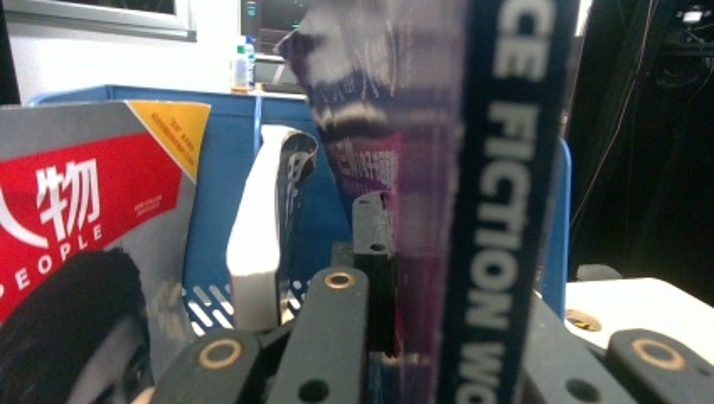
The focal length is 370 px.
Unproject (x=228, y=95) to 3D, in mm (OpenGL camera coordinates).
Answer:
(-77, 64, -218)

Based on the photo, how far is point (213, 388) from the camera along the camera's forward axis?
0.052 metres

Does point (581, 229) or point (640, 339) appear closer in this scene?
point (640, 339)

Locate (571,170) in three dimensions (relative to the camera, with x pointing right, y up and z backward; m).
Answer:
(0.862, 0.121, -1.454)

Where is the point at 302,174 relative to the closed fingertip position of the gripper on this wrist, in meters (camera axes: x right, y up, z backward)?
(-0.045, 0.024, -0.120)

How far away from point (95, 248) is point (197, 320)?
0.430ft

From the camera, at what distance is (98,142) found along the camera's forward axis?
0.150 m

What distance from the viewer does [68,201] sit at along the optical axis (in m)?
0.138

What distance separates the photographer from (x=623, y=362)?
0.057 m

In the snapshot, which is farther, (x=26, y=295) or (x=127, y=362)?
(x=127, y=362)

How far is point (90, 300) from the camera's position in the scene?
15.4 cm

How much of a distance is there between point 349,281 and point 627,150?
5.432 ft

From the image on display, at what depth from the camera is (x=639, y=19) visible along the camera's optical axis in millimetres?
1226

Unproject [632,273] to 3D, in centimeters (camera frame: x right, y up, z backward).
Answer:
(116.5, -30.7, -152.8)

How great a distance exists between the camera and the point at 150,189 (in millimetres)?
190

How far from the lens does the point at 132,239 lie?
0.602ft

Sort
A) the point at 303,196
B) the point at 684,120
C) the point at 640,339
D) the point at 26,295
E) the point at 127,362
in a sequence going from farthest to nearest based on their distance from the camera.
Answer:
1. the point at 684,120
2. the point at 303,196
3. the point at 127,362
4. the point at 26,295
5. the point at 640,339

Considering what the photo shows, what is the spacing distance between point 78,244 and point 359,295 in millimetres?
136

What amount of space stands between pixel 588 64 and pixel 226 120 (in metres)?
1.494

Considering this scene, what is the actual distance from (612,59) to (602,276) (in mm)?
903

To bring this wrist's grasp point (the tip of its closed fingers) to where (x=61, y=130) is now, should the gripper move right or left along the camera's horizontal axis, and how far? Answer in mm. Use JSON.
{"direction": "left", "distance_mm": 119}

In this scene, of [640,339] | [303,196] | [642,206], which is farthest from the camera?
[642,206]

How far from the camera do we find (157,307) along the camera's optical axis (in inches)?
8.53

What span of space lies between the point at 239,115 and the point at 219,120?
12 mm

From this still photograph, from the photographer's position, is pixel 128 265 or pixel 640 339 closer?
pixel 640 339

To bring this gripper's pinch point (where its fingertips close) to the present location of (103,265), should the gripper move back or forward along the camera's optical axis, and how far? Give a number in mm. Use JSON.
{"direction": "forward", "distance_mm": 50}

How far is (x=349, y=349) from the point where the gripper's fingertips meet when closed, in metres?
0.059
